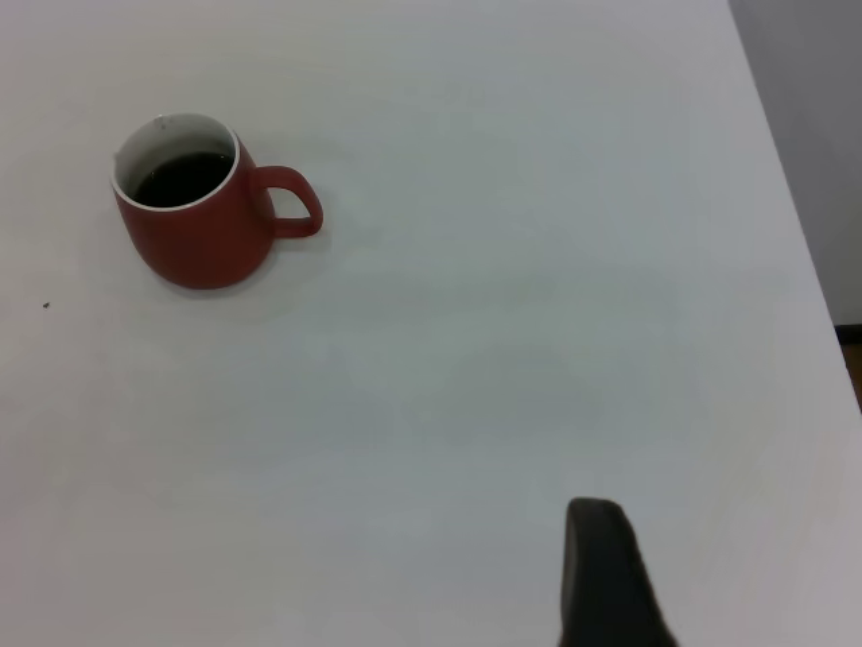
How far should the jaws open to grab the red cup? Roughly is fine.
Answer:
9 centimetres
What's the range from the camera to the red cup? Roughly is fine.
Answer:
50 centimetres
